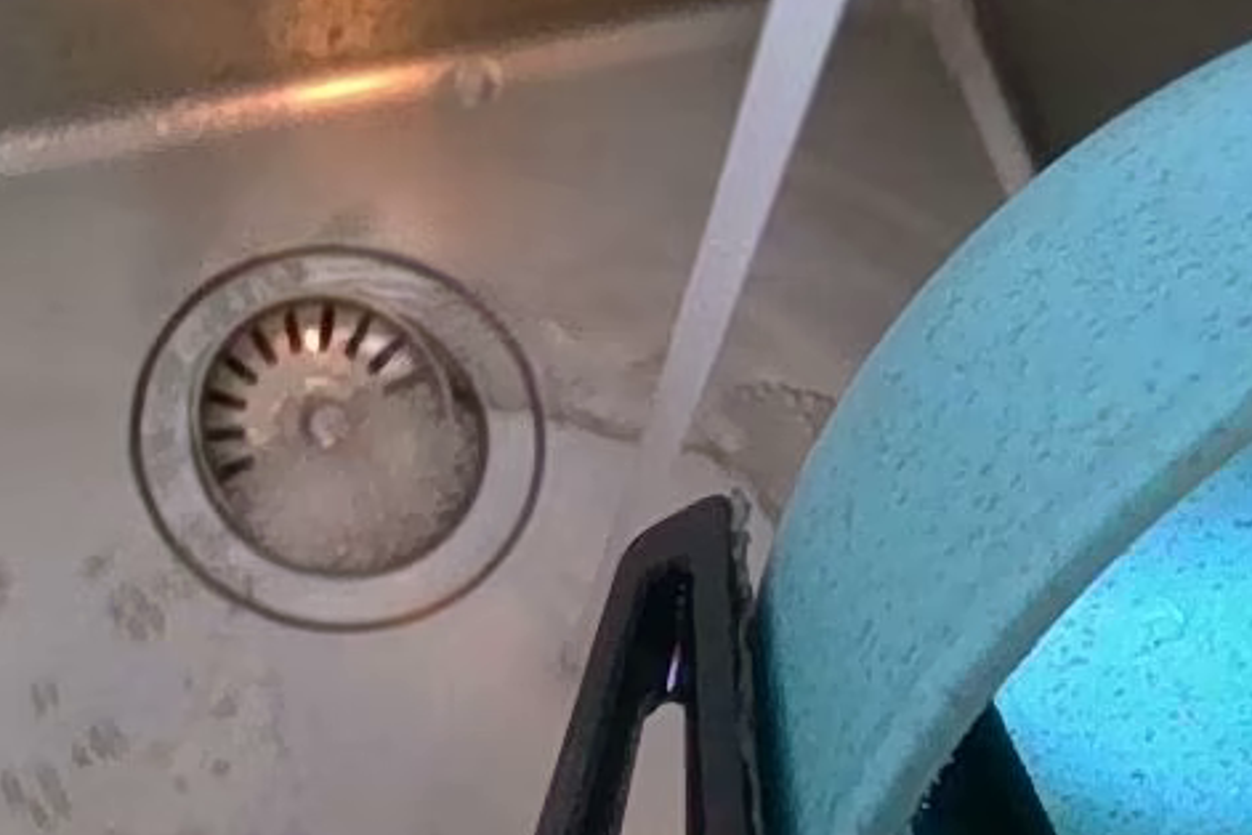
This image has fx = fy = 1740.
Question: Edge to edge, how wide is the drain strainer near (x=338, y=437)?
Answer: 4.9 in

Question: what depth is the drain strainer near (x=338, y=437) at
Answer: 21.0 in

